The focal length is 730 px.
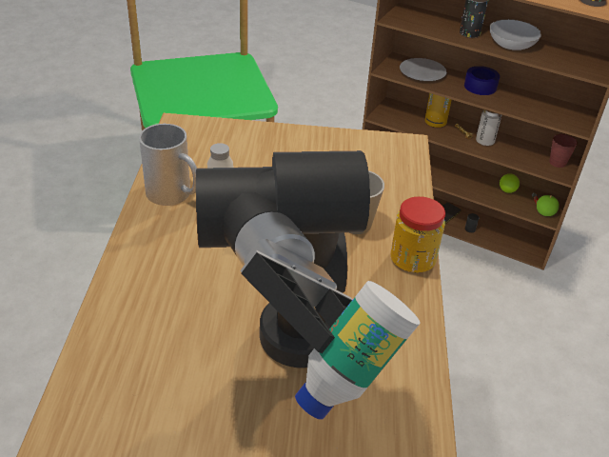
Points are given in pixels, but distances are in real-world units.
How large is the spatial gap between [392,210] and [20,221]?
1.784m

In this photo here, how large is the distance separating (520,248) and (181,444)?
1958mm

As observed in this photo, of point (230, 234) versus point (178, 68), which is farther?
point (178, 68)

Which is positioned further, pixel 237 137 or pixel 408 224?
pixel 237 137

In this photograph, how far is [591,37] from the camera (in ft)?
7.136

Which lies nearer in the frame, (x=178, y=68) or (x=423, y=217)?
(x=423, y=217)

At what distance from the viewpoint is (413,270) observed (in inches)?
43.24

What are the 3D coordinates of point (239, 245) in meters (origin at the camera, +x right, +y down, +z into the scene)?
(-0.063, 0.016, 0.704)

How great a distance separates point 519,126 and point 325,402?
2.061m

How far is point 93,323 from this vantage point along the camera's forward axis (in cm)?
100.1

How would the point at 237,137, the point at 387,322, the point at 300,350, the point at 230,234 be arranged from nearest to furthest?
the point at 387,322 < the point at 230,234 < the point at 300,350 < the point at 237,137

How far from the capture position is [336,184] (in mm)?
718

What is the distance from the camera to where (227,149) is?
1164mm

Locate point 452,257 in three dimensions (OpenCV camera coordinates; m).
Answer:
(0.519, 0.102, 2.545)

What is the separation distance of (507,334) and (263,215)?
175.4cm

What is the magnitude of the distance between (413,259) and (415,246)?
0.027 metres

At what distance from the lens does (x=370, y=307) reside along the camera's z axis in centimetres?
55.6

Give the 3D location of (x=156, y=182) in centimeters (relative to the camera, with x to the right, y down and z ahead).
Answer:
(-23.9, -7.4, 117.1)

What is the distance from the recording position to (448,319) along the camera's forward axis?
2.322 meters

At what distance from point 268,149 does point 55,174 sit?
5.603ft

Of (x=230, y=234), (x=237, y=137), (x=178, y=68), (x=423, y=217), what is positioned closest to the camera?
(x=230, y=234)

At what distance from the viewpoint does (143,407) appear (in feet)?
2.956

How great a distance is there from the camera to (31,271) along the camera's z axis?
2392 mm
